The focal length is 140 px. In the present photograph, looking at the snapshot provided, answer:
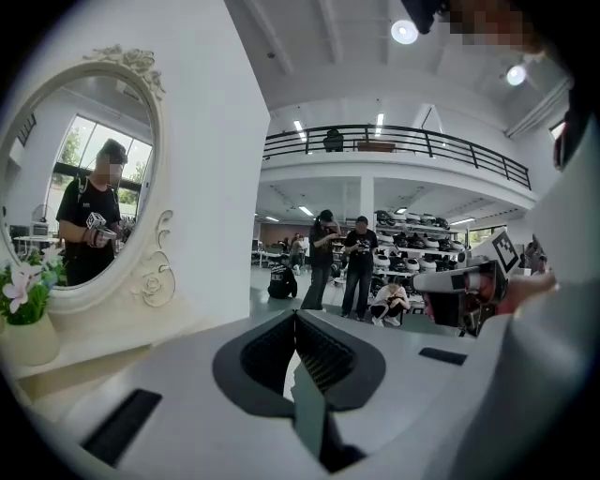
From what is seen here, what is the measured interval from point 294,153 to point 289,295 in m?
3.123

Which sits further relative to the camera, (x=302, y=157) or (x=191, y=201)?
(x=302, y=157)

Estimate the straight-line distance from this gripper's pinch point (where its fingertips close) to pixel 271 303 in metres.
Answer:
2.491

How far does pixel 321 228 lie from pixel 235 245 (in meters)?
1.550

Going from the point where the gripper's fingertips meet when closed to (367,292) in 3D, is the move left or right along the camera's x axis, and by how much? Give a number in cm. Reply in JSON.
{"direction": "right", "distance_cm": 103.0}

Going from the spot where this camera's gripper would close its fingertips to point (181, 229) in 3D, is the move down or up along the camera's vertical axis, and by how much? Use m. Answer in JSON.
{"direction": "up", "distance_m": 0.092}

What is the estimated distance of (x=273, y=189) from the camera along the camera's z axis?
379.7 cm

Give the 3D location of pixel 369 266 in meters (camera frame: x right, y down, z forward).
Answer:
(1.034, 0.383, 1.905)

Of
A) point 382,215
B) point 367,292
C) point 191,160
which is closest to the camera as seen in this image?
point 191,160

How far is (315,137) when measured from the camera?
2907mm

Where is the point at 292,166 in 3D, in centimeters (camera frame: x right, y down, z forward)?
(-13.1, -154.0, 274.3)

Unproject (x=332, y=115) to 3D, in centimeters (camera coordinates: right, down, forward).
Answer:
(124.6, -458.0, 413.1)

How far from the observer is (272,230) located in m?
5.281

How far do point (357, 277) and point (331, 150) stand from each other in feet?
9.011

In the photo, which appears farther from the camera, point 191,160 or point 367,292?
point 367,292

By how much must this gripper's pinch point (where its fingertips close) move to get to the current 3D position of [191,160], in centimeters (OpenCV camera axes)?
(-40.0, -34.7, 29.8)

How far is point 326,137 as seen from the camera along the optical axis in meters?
2.862

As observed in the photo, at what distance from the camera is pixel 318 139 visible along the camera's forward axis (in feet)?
9.647

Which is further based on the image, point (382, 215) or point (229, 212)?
point (382, 215)

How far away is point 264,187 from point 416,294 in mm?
4230

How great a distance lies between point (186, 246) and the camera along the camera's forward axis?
43.6cm

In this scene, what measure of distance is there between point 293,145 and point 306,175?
3.325ft

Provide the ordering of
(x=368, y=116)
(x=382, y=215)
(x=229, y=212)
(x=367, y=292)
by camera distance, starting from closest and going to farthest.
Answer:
1. (x=229, y=212)
2. (x=367, y=292)
3. (x=382, y=215)
4. (x=368, y=116)

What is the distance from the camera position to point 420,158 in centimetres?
190.4

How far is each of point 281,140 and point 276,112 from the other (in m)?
2.307

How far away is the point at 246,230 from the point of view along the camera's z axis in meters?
0.787

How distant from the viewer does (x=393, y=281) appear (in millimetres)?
1579
